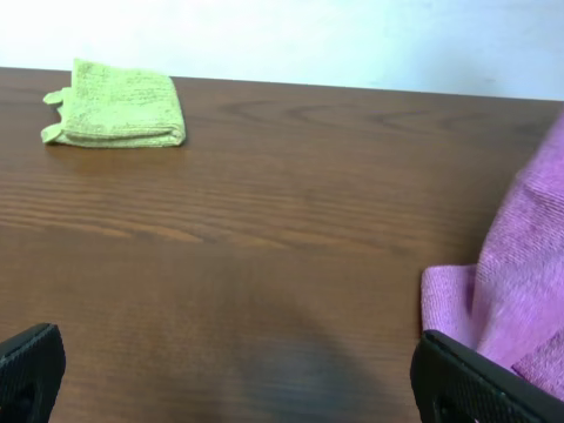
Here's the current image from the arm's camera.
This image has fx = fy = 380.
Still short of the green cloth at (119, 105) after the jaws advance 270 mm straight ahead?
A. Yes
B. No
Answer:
A
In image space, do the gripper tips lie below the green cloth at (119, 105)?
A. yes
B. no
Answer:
A
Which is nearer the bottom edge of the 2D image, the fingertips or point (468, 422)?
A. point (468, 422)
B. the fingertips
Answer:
A
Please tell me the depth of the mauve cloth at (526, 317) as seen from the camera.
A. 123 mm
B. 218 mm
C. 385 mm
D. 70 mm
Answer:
B
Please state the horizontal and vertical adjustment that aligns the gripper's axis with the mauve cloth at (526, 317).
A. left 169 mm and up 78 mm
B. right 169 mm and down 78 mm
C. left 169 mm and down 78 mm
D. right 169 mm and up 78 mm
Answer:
B
